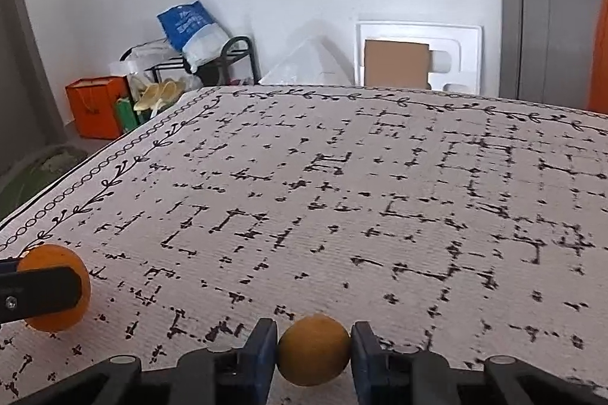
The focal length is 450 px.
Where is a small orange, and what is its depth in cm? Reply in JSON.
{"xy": [46, 255], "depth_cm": 17.3}
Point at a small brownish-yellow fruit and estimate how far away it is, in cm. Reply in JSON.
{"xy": [315, 344], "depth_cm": 12.3}
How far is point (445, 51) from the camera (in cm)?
146.4
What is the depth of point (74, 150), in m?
2.265
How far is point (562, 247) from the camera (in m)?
0.208
